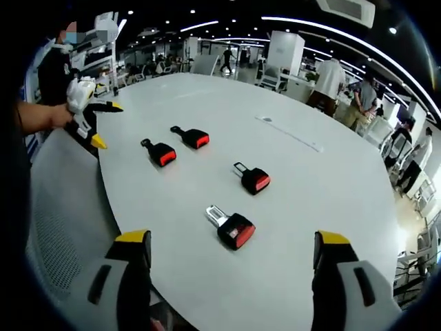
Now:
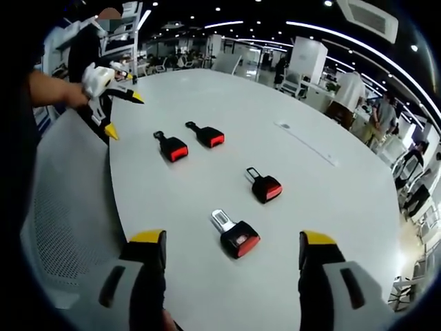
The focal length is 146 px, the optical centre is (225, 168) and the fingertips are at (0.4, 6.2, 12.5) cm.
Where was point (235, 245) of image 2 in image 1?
[232, 236]
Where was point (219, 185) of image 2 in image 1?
[209, 182]
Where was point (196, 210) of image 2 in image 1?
[190, 209]
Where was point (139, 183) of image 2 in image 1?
[132, 189]
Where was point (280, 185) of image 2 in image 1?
[267, 176]
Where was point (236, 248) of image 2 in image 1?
[234, 239]
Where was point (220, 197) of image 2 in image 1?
[211, 194]
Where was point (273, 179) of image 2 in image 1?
[261, 171]
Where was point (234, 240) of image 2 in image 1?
[231, 232]
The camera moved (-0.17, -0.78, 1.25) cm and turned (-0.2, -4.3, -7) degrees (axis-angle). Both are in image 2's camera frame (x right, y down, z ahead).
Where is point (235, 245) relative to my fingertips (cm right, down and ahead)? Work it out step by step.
Same point in image 1: (232, 236)
Lens distortion: small
With the camera's turn undone = (232, 236) rotated by (0.2, 4.3, 7) degrees = (235, 237)
Disparity in y = 237 − 245 = -8 px, too small to triangulate
Estimated depth ≈ 18.9 cm
Right of the camera ≈ 1.4 cm
Down from the camera ≈ 10.9 cm
Offset = (right, down, depth) − fingertips = (1.4, 10.9, 18.9) − (0.4, 6.2, 12.5) = (1.0, 4.7, 6.4) cm
Is that point where the fingertips would close? no
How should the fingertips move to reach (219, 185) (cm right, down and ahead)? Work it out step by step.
Same point in image 1: (209, 182)
Lens distortion: small
With the camera's turn undone = (209, 182) rotated by (0.2, 4.3, 7) degrees = (218, 180)
Disparity in y = 180 − 185 = -5 px, too small to triangulate
Estimated depth ≈ 30.0 cm
Right of the camera = (x − centre x) × depth / focal length = (219 − 225) × 30.0 / 146 = -1.2 cm
Down from the camera = (y − centre y) × depth / focal length = (185 − 168) × 30.0 / 146 = 3.5 cm
Offset = (right, down, depth) − fingertips = (-1.2, 3.5, 30.0) − (0.4, 6.2, 12.5) = (-1.6, -2.7, 17.5) cm
Is that point where the fingertips would close? no
